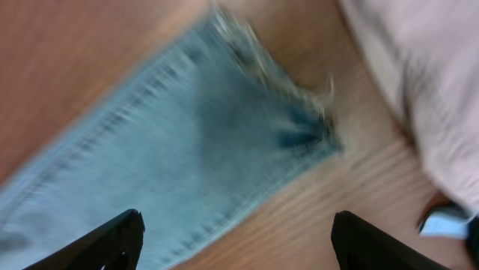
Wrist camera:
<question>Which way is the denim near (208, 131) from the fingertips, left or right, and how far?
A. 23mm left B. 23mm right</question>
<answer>A.</answer>
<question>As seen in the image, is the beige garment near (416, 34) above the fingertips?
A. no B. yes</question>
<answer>B.</answer>
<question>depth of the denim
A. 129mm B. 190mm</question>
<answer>B.</answer>
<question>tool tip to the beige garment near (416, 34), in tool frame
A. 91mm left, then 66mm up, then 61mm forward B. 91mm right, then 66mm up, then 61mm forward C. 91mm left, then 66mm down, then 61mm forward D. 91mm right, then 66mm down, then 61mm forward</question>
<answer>B.</answer>
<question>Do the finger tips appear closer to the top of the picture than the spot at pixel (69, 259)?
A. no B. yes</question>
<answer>B.</answer>
